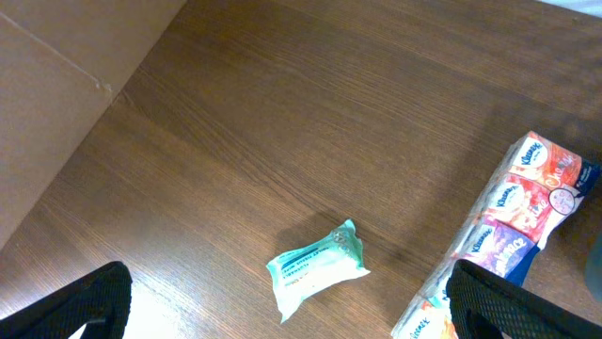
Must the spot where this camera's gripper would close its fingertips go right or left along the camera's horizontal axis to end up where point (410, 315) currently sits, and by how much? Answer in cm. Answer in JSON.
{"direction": "right", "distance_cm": 11.2}

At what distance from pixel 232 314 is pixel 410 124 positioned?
33.8 centimetres

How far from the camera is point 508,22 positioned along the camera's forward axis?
1.403ft

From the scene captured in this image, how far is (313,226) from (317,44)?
28.0 centimetres

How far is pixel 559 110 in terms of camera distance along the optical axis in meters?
0.38

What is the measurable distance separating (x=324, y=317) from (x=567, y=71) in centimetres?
44.2

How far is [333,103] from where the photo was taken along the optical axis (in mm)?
442

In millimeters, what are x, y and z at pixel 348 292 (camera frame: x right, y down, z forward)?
(56, 147, 367)

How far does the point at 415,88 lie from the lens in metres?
0.42

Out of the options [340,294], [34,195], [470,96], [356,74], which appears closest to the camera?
[340,294]

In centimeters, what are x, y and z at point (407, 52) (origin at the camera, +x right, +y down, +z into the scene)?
(15.5, -17.2, 44.3)

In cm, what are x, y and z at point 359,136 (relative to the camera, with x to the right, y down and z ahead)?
(8.0, -4.7, 42.0)

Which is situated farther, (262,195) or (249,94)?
(249,94)

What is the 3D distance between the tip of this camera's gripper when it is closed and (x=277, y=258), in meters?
0.28

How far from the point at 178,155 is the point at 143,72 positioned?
0.18 meters

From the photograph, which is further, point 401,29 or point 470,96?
point 401,29

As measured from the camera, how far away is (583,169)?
1.004 feet

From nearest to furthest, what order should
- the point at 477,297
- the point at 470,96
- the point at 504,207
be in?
the point at 477,297 → the point at 504,207 → the point at 470,96

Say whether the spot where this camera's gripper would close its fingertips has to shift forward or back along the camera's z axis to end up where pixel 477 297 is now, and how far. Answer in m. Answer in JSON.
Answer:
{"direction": "back", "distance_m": 0.023}

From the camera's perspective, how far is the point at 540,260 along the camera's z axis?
0.34 meters

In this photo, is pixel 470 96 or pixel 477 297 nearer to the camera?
pixel 477 297

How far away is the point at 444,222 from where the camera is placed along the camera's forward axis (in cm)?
36.9

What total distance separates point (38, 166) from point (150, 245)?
0.742 feet

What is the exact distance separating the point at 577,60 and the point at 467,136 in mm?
175

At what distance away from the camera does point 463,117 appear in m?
0.40

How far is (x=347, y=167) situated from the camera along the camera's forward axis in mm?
411

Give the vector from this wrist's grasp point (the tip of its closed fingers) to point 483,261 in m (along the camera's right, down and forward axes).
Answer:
(0.178, 0.055, 0.200)
